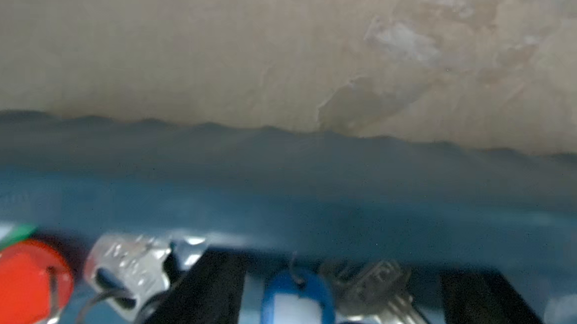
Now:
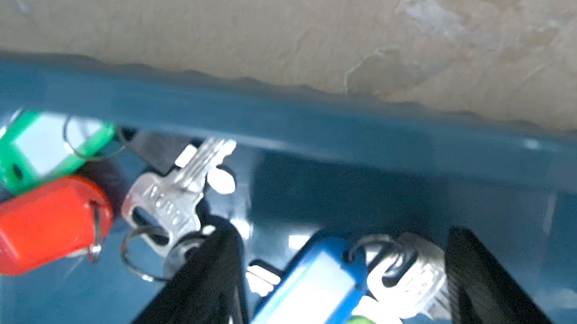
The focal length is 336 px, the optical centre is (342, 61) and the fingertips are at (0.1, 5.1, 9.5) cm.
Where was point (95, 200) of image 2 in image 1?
[52, 265]
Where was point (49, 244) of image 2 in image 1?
[4, 318]
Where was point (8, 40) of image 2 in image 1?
out of view
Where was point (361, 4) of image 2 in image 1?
[327, 33]
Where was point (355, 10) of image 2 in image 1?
[322, 41]
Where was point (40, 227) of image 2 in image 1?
out of view
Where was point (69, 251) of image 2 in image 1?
out of view
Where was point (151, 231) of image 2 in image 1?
[117, 294]
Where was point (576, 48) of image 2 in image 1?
[557, 64]
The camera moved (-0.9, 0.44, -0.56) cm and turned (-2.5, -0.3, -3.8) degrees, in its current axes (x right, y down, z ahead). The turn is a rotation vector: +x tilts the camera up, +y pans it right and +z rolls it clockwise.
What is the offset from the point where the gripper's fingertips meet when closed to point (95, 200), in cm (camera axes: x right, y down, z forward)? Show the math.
Match in image 1: (52, 265)
Lens distortion: small
Without the rotation = (52, 265) rotated by (2.5, 0.3, 3.8) degrees = (50, 226)
Parallax in x = 50 − 95 = -45 px
Pixels from centre = 50 − 342 = -292 px
Depth = (focal length × move right − pixels from centre × move ahead) ÷ parallax = (336 × (-0.9) − (-292) × (-0.56)) ÷ (-45) = (-302.4 − 163.52) ÷ (-45) = -465.92 ÷ (-45) = 10.4 cm
Right of the camera ≈ -7.7 cm
Down from the camera ≈ 4.0 cm
From the fingertips = (right, down, depth) − fingertips = (-7.7, 4.0, 10.4) − (0.1, 5.1, 9.5) = (-7.8, -1.1, 0.9) cm
Between the fingers? no
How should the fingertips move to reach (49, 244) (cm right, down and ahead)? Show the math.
Match in image 1: (4, 318)
Lens distortion: small
Without the rotation = (4, 318) rotated by (2.5, 0.3, 3.8) degrees = (2, 272)
Parallax in x = 2 − 49 = -47 px
Pixels from centre = 2 − 342 = -340 px
Depth = (focal length × move right − pixels from centre × move ahead) ÷ parallax = (336 × (-0.9) − (-340) × (-0.56)) ÷ (-47) = (-302.4 − 190.4) ÷ (-47) = -492.8 ÷ (-47) = 10.5 cm
Right of the camera ≈ -9.2 cm
Down from the camera ≈ 5.4 cm
From the fingertips = (right, down, depth) − fingertips = (-9.2, 5.4, 10.5) − (0.1, 5.1, 9.5) = (-9.3, 0.3, 1.0) cm
Between the fingers? no
